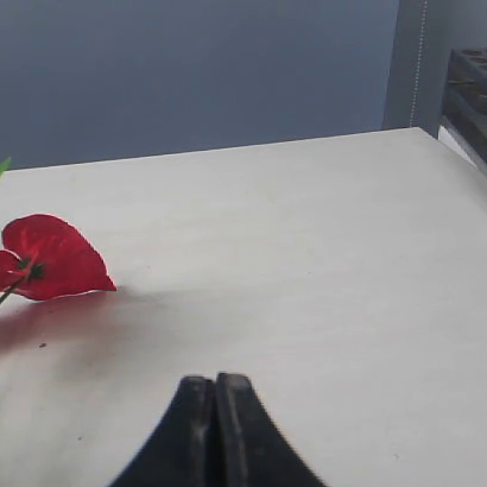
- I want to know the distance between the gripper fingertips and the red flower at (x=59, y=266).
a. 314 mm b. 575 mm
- a. 314 mm
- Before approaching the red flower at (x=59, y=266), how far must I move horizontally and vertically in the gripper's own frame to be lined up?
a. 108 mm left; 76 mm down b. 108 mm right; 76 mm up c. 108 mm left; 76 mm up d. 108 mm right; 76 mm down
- a. 108 mm left; 76 mm down
